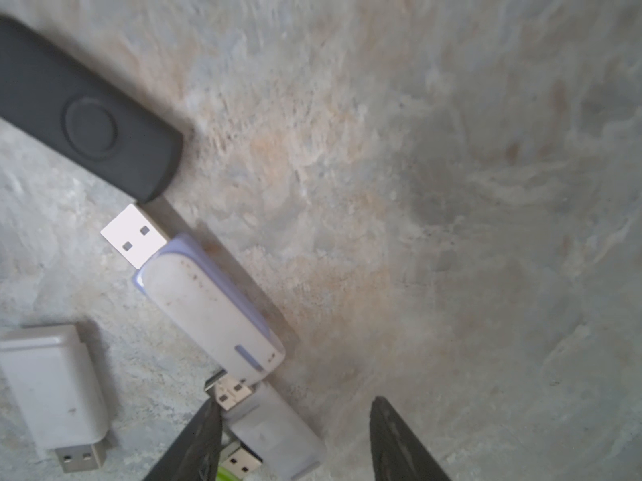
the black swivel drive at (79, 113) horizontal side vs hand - left
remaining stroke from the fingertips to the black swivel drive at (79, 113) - 6 millimetres
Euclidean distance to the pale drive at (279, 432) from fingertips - 14 millimetres
